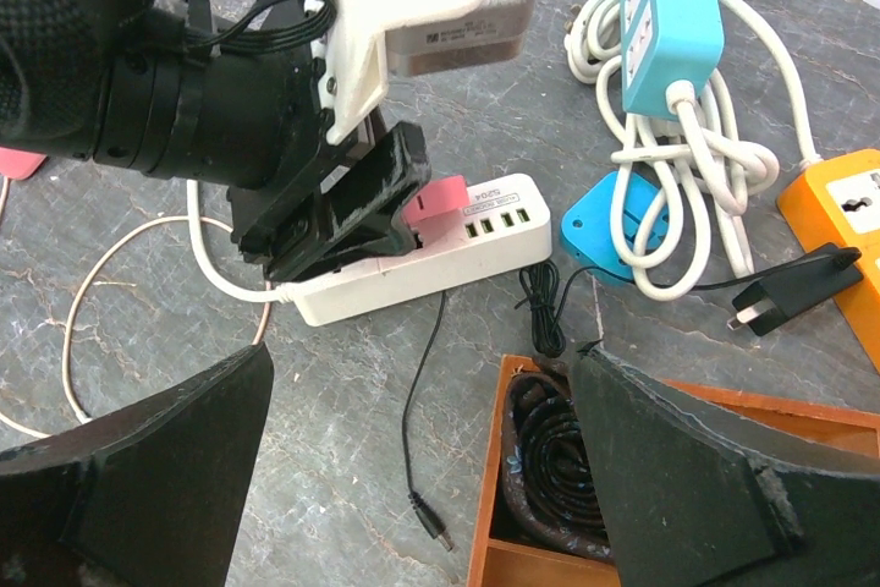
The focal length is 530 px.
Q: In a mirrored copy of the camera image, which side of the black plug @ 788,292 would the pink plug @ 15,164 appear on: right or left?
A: right
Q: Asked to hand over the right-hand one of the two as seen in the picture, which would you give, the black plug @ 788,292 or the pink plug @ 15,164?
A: the black plug
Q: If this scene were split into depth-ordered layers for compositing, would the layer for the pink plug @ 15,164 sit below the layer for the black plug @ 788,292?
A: yes
